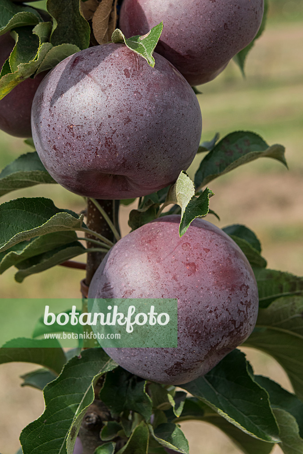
Before the grasp: does the purple apple at pixel column 115, row 123 fit within a 0.05 metres grip aperture? no
The purple apple at pixel column 115, row 123 is how far from the camera? Reply in plain English. Estimated at 0.338 metres.
What's the range from the camera to the green leaf at pixel column 236, row 397? Reply in plain English. Looks like 0.401 metres.
